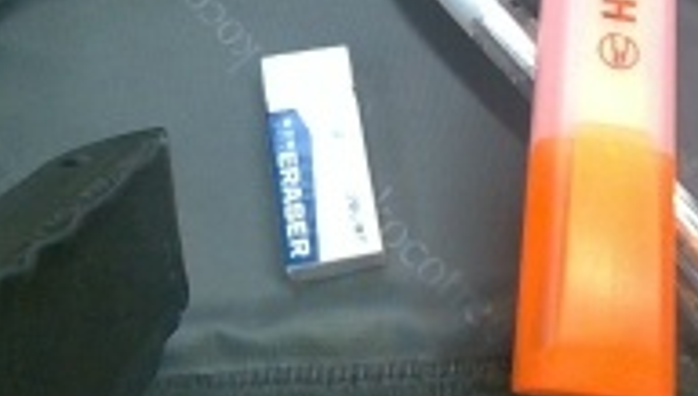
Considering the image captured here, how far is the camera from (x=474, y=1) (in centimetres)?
14.8

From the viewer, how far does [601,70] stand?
0.13m

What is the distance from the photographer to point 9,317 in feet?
0.22

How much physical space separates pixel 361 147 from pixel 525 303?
0.151 feet

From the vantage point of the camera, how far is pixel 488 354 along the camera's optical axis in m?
0.14

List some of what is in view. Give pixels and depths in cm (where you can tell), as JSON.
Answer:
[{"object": "frosted cap", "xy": [605, 110], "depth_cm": 12.5}, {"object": "blue-printed sleeve", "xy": [321, 161], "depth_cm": 14.9}, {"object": "clear plastic pen", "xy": [528, 56]}]

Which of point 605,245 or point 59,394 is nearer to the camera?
point 59,394

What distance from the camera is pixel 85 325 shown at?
0.08m

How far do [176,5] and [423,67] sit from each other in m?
0.05

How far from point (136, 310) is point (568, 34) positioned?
0.08m

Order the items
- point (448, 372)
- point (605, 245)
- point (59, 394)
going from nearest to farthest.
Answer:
point (59, 394)
point (605, 245)
point (448, 372)

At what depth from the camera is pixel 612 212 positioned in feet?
0.40

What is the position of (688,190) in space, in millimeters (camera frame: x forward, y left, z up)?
(145, -66, 1)

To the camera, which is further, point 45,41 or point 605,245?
point 45,41

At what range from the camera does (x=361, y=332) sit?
0.15 meters

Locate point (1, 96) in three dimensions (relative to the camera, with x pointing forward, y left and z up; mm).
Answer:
(166, 66, 20)

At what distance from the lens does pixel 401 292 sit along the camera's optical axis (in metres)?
0.15
